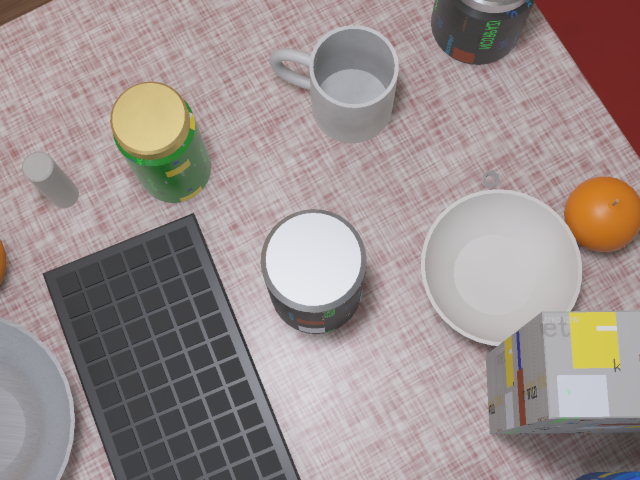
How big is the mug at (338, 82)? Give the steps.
Real size ≈ 7.9 cm
Edges: (311, 104), (388, 42)
Size in pixels = √((388 - 311)² + (104 - 42)²) = 99 px
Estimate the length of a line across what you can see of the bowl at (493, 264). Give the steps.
Real size ≈ 12.4 cm
Edges: (428, 296), (569, 228)
Size in pixels = √((569 - 428)² + (296 - 228)²) = 157 px
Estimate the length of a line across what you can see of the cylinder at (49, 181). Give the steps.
Real size ≈ 2.4 cm
Edges: (40, 191), (61, 169)
Size in pixels = √((61 - 40)² + (191 - 169)²) = 30 px
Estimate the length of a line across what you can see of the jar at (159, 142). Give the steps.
Real size ≈ 5.7 cm
Edges: (127, 162), (195, 121)
Size in pixels = √((195 - 127)² + (162 - 121)²) = 79 px
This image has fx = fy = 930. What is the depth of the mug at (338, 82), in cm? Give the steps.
Depth = focal length × real size / size in pixels = 930 × 7.9 / 99 = 74.2 cm
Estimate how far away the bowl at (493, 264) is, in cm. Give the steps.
Depth = focal length × real size / size in pixels = 930 × 12.4 / 157 = 73.5 cm
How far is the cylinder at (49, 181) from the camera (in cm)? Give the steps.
Depth = focal length × real size / size in pixels = 930 × 2.4 / 30 = 74.4 cm
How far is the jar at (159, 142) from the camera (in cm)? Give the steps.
Depth = focal length × real size / size in pixels = 930 × 5.7 / 79 = 67.1 cm
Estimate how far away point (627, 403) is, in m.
0.526
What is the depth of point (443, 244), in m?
0.746
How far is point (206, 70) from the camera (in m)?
0.801
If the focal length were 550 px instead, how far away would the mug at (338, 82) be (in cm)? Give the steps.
Depth = focal length × real size / size in pixels = 550 × 7.9 / 99 = 43.9 cm
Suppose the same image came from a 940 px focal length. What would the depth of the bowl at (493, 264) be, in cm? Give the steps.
Depth = focal length × real size / size in pixels = 940 × 12.4 / 157 = 74.2 cm
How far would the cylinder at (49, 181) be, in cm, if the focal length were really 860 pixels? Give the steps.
Depth = focal length × real size / size in pixels = 860 × 2.4 / 30 = 68.8 cm
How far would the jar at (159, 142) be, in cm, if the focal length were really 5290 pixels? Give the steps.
Depth = focal length × real size / size in pixels = 5290 × 5.7 / 79 = 381.7 cm
